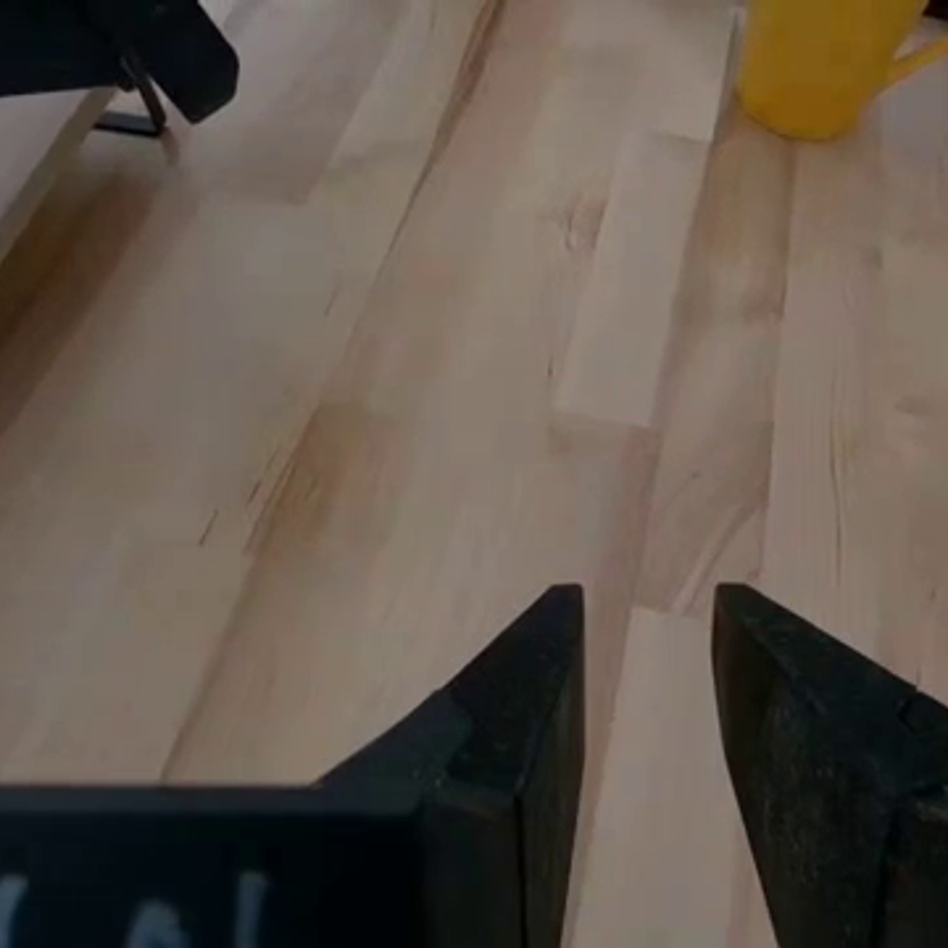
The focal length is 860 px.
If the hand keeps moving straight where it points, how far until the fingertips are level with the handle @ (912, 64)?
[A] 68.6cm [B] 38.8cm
B
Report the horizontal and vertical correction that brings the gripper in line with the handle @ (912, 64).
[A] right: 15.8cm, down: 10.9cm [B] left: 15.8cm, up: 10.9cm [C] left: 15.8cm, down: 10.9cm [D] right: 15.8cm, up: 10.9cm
D
